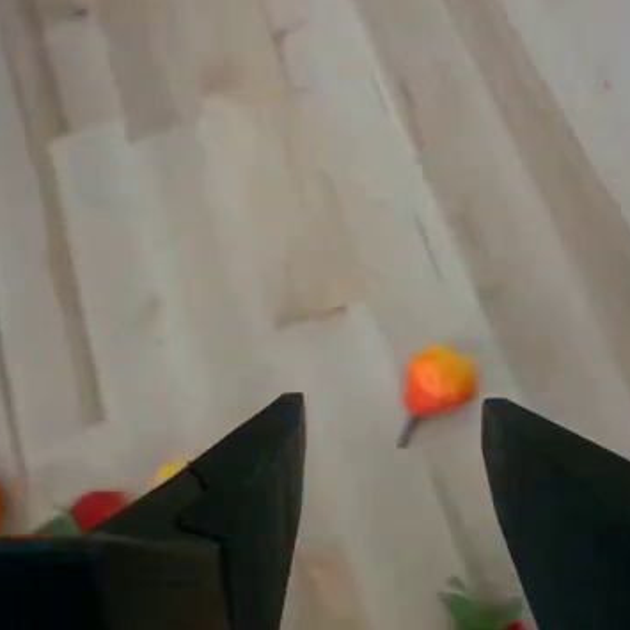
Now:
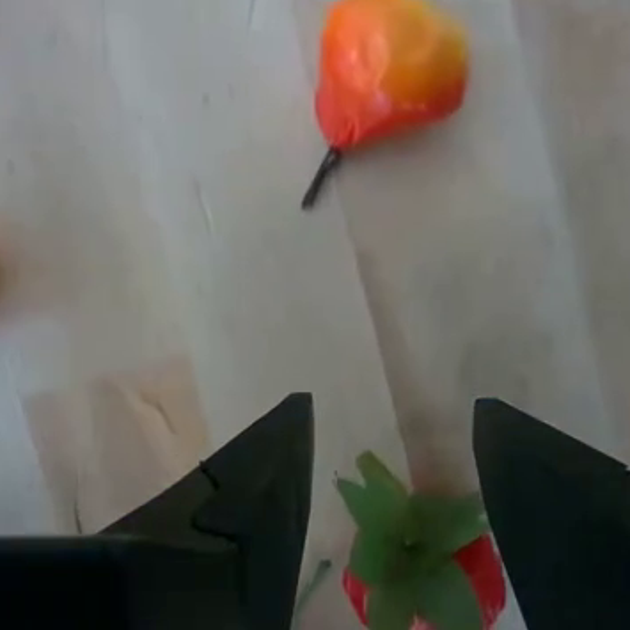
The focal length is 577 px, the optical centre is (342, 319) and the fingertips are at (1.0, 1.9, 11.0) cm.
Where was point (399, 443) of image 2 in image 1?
[467, 577]
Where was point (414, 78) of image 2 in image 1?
[452, 387]
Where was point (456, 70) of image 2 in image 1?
[471, 381]
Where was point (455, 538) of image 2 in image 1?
[505, 621]
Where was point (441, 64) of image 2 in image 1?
[463, 380]
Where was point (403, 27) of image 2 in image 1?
[445, 364]
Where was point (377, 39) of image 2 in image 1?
[433, 370]
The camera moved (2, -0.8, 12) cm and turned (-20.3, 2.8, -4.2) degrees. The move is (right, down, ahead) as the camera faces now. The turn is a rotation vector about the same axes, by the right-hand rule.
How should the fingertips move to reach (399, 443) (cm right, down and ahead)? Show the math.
Match in image 1: (467, 577)
Lens distortion: small
Corrected for the turn = (467, 577) rotated by (20.3, -2.8, 4.2) degrees = (418, 363)
Shift in y = 363 - 443 = -80 px
Pixels from centre = 363 - 319 = 44 px
Depth = (focal length * move down - pixels from centre * move ahead) / shift = (577 * (-0.8) - 44 * 12) / (-80) = (-461.6 - 528) / (-80) = -989.6 / (-80) = 12.4 cm
Right of the camera = (x - centre x) * depth / focal length = (399 - 342) * 12.4 / 577 = 1.2 cm
Down from the camera = (y - centre y) * depth / focal length = (443 - 319) * 12.4 / 577 = 2.7 cm
Offset = (right, down, depth) - fingertips = (1.2, 2.7, 12.4) - (1.0, 1.9, 11.0) = (0.2, 0.8, 1.4) cm
Would closing now pinch that exact spot? maybe
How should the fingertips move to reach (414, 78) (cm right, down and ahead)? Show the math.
Match in image 1: (452, 387)
Lens distortion: small
Corrected for the turn = (452, 387) rotated by (20.3, -2.8, 4.2) degrees = (427, 187)
Shift in y = 187 - 78 = 109 px
Pixels from centre = 187 - 319 = -132 px
Depth = (focal length * move down - pixels from centre * move ahead) / shift = (577 * (-0.8) - (-132) * 12) / 109 = (-461.6 - (-1584)) / 109 = 1122.4 / 109 = 10.3 cm
Right of the camera = (x - centre x) * depth / focal length = (414 - 342) * 10.3 / 577 = 1.3 cm
Down from the camera = (y - centre y) * depth / focal length = (78 - 319) * 10.3 / 577 = -4.3 cm
Offset = (right, down, depth) - fingertips = (1.3, -4.3, 10.3) - (1.0, 1.9, 11.0) = (0.3, -6.2, -0.7) cm
Would closing now pinch that exact spot? no
